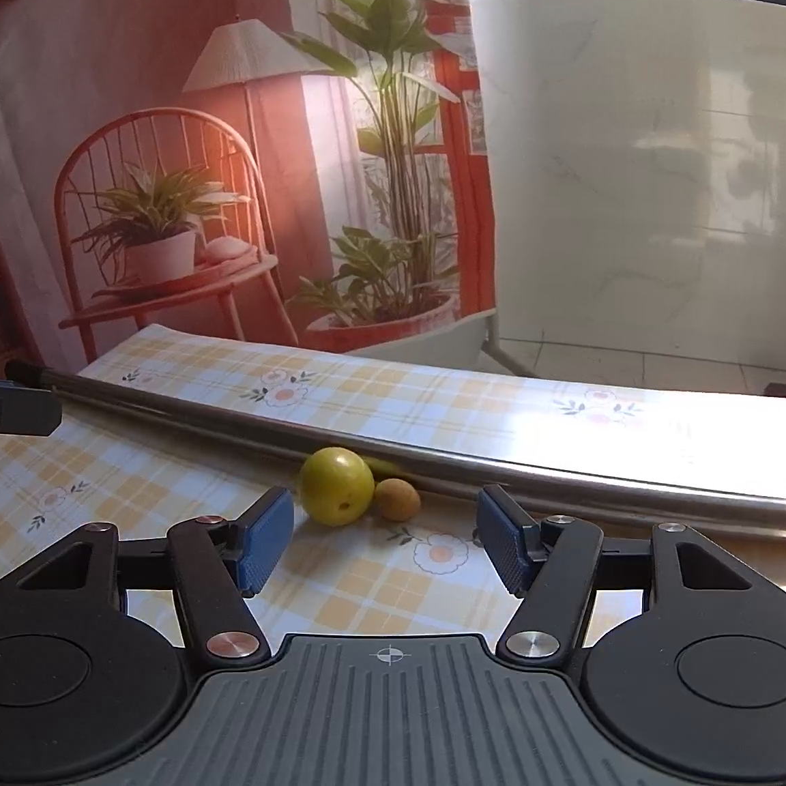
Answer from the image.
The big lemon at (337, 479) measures 0.046 meters across.
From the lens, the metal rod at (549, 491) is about 0.279 meters away.
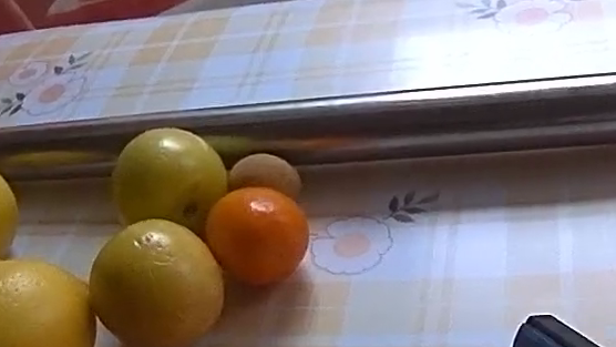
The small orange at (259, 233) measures 0.038 meters across.
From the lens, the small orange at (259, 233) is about 0.295 meters away.
